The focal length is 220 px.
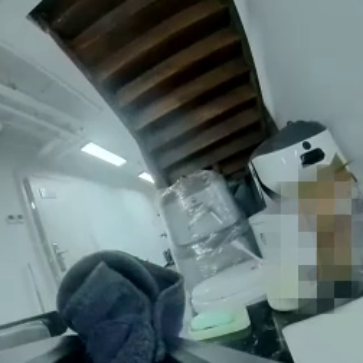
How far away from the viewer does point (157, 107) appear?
2007 millimetres

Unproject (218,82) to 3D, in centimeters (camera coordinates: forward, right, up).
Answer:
(194.6, 34.0, 86.5)

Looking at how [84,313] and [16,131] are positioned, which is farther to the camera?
[16,131]

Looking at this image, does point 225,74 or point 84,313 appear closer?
point 84,313

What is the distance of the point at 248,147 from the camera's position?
2541 mm

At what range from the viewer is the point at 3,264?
1.357m

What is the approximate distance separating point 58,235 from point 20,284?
0.768 meters

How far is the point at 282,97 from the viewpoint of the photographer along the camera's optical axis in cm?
192.5

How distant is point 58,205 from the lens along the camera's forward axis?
237.6 centimetres

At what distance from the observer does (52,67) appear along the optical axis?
1.536 m

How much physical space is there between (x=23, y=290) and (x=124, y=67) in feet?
6.856

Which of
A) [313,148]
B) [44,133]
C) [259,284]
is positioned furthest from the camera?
[44,133]

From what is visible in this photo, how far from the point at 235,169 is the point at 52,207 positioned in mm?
2223

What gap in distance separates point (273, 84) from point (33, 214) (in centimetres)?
267.9

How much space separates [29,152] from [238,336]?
2938mm

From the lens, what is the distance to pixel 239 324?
1.169 feet

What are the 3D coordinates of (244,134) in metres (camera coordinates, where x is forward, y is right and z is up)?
(2.537, 0.706, 0.530)

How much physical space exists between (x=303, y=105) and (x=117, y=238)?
9.793 feet

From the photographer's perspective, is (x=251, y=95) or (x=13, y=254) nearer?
(x=13, y=254)

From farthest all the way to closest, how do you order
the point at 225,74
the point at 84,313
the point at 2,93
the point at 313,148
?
the point at 225,74, the point at 2,93, the point at 313,148, the point at 84,313

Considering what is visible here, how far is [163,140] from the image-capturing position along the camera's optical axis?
2.214 meters

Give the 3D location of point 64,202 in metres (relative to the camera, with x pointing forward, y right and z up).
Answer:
(2.513, -1.489, -0.229)

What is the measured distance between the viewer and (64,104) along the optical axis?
222.1cm
